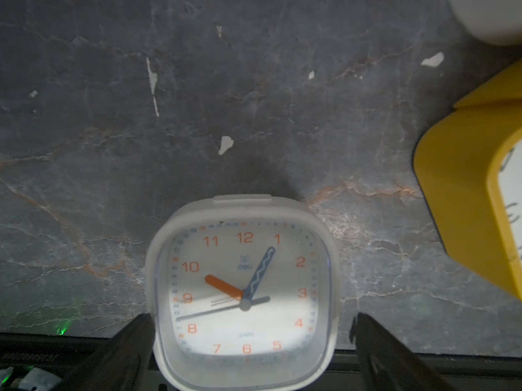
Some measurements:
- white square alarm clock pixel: column 243, row 287
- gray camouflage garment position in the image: no gray camouflage garment in view
